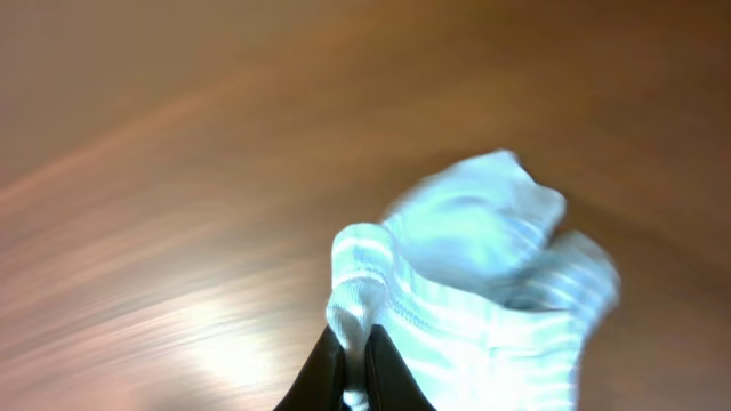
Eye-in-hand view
distant one of point column 151, row 268, point column 522, row 327 = point column 151, row 268
lens-to-point column 729, row 86 distance (m) = 0.25
depth to point column 114, row 170 (m) = 0.43
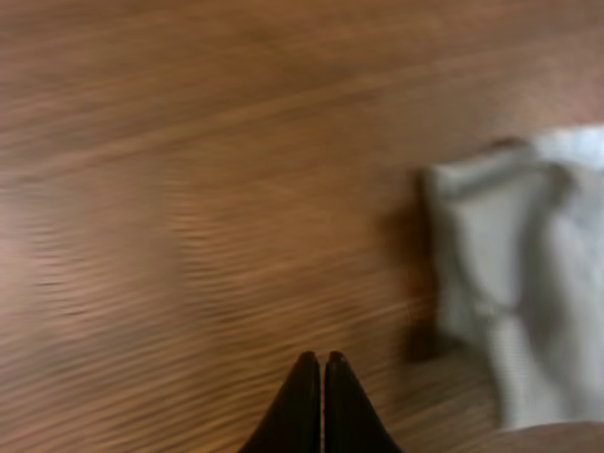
lens-to-point column 469, row 258 distance (m) = 0.13
depth to point column 570, row 257 (m) = 0.13
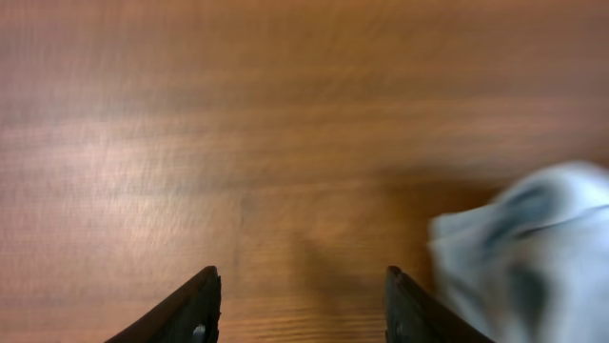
lens-to-point column 498, row 209 distance (m) = 0.16
depth to point column 539, row 234 (m) = 0.16
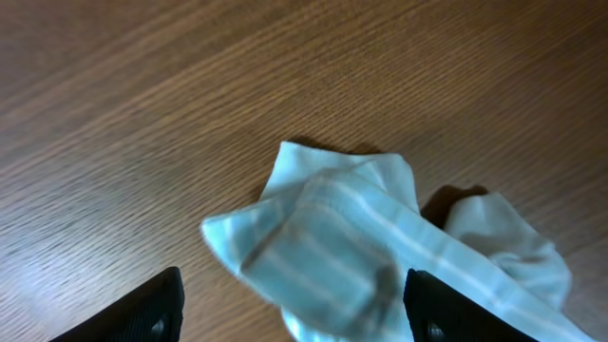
lens-to-point column 212, row 174 distance (m) = 0.15
depth to point column 170, row 202 (m) = 0.15
